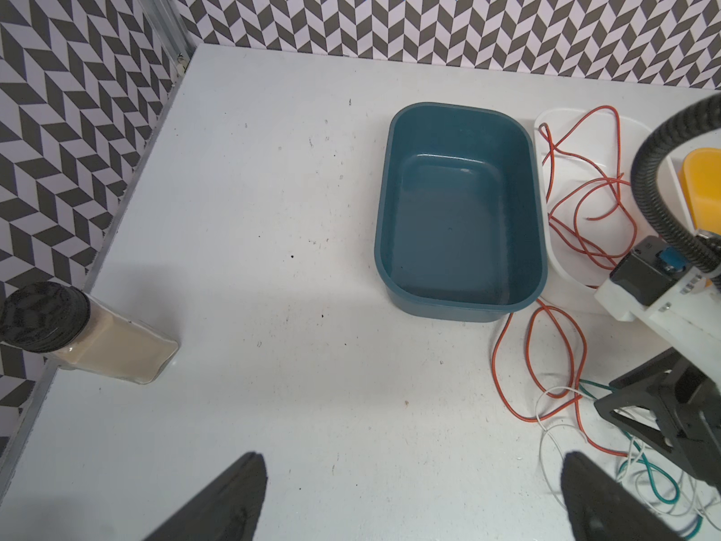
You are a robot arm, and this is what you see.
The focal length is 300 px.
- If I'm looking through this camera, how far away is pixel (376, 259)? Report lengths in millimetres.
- It's roughly 288 mm from the lens.
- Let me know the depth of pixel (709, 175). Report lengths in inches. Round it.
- Pixel (709, 175) sits about 15 in away.
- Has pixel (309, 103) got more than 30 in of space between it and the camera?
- No.
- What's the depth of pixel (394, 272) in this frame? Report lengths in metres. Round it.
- 0.36 m from the camera.
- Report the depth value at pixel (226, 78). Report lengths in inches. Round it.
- Its depth is about 21 in.
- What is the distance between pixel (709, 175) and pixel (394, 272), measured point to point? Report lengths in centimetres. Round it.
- My estimate is 46 cm.
